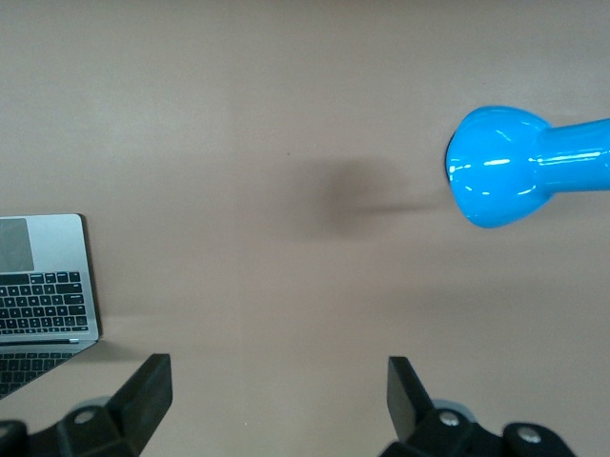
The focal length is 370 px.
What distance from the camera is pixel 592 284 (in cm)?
59.8

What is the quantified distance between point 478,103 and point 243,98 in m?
0.35

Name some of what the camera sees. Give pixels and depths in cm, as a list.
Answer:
- laptop (43, 286): 58.4 cm

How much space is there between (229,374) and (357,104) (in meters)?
0.48

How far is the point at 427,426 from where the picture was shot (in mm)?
103

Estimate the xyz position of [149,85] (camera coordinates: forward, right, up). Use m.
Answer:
(0.543, -0.234, 0.215)

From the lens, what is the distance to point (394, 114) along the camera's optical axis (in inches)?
21.73

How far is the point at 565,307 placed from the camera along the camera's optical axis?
60.4 centimetres

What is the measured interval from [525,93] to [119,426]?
2.094 ft

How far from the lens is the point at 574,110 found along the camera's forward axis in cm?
55.2

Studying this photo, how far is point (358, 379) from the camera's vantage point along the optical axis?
0.62 metres

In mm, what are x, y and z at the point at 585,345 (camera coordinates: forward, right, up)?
(616, 469, -194)

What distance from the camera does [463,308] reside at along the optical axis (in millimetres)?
604

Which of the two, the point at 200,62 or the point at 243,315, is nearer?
the point at 200,62

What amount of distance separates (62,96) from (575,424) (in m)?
1.00

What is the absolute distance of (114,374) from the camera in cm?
62.1
